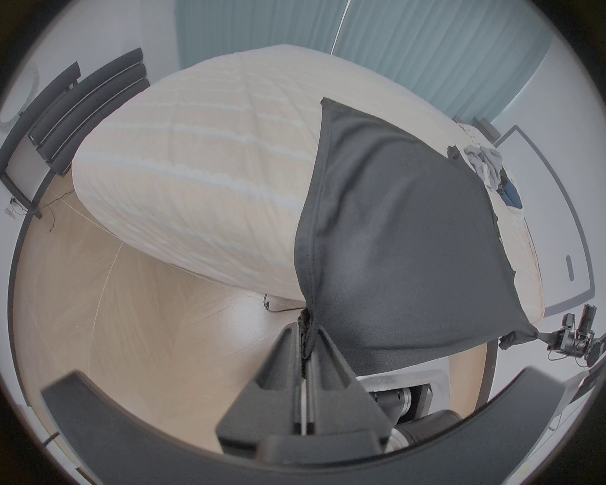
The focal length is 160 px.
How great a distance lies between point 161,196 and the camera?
0.154 m

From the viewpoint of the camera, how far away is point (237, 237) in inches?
6.75

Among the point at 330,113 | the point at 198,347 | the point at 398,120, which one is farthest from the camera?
the point at 198,347

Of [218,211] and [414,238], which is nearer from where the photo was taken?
[218,211]

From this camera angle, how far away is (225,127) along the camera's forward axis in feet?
0.633

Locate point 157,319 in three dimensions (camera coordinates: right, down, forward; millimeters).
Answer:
(-487, 258, 409)

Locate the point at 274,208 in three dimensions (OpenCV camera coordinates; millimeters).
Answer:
(-28, -35, 165)

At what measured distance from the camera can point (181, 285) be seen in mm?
474

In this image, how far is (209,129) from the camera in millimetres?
186

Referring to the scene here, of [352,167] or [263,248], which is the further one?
[352,167]

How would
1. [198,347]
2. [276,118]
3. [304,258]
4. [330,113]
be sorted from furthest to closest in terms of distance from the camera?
[198,347] > [330,113] > [276,118] > [304,258]

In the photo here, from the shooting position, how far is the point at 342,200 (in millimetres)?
187

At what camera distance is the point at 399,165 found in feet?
0.789

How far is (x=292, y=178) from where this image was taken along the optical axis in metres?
0.181

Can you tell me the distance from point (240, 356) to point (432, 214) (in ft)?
2.025

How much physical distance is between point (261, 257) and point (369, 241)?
0.409 feet

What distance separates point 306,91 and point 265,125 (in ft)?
0.670

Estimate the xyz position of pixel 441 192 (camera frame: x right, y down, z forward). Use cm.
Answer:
(26.6, -9.7, 24.5)

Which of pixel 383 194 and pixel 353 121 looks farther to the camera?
pixel 353 121

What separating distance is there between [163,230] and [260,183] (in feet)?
0.476

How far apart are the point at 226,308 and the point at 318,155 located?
1.674ft

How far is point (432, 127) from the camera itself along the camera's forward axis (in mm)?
448

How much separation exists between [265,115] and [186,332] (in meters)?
0.626
